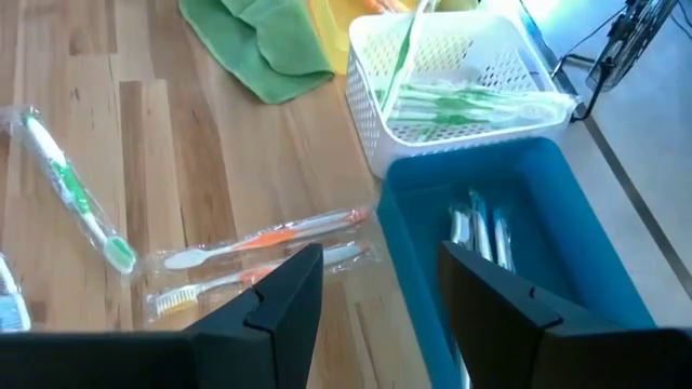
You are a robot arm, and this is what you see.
### sideways move needed to align with the white basket at <475, 106>? Roughly is fine.
107 mm to the right

### fingertips to the blue bin at <482, 233> under 400 mm?
yes

### By how much should the gripper move forward to bring its tips level with the white basket at <475, 106>? Roughly is fine.
roughly 250 mm

